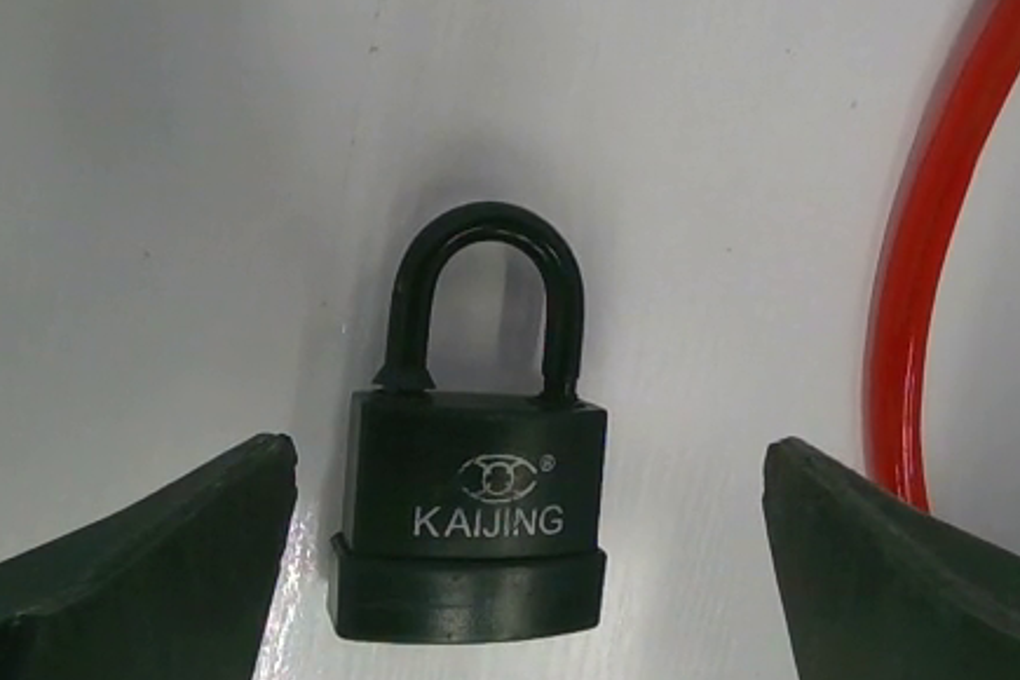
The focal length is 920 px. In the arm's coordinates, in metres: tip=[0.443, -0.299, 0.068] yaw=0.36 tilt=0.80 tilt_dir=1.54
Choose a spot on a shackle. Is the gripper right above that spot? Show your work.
Shackle: at (486, 221)
Spot straight below the gripper: (468, 418)
Error right in the picture ≈ 0.008 m
Error up in the picture ≈ 0.038 m
Picture right, in the arm's axes = (cos(yaw), sin(yaw)) = (cos(0.36), sin(0.36)) = (0.936, 0.352)
Picture up, in the arm's axes = (-sin(yaw), cos(yaw)) = (-0.352, 0.936)
Move = error right × picture right + error up × picture up = 0.008 × (0.936, 0.352) + 0.038 × (-0.352, 0.936) = (-0.006, 0.038) m
Target = tip + move = (0.443, -0.299) + (-0.006, 0.038) = (0.437, -0.261) m
Length of the move = √((-0.006)² + 0.038²) = 0.038 m
Lined up (within 0.02 m)? 0.038 ≥ 0.02, so no
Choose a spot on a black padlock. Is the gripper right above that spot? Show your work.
Black padlock: at (465, 542)
Spot straight below the gripper: (468, 418)
Error right in the picture ≈ -0.001 m
Error up in the picture ≈ -0.025 m
Picture right, in the arm's axes = (cos(yaw), sin(yaw)) = (cos(0.36), sin(0.36)) = (0.936, 0.352)
Picture up, in the arm's axes = (-sin(yaw), cos(yaw)) = (-0.352, 0.936)
Move = error right × picture right + error up × picture up = -0.001 × (0.936, 0.352) + (-0.025) × (-0.352, 0.936) = (0.008, -0.024) m
Target = tip + move = (0.443, -0.299) + (0.008, -0.024) = (0.451, -0.323) m
Length of the move = √(0.008² + (-0.024)²) = 0.025 m
Lined up (within 0.02 m)? 0.025 ≥ 0.02, so no
